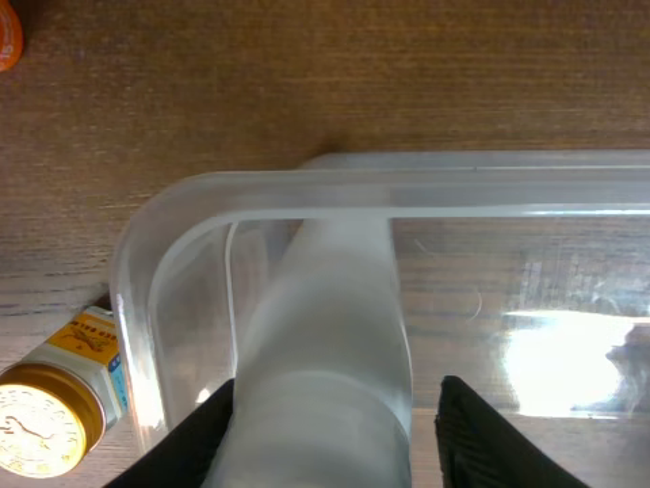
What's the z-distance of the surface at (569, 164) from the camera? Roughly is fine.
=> 15cm
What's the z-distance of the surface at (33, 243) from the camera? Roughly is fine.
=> 18cm
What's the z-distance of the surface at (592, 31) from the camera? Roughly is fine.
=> 14cm
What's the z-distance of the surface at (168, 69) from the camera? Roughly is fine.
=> 16cm
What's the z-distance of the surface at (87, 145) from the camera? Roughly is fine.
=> 17cm
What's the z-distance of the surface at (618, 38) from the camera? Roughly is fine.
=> 14cm
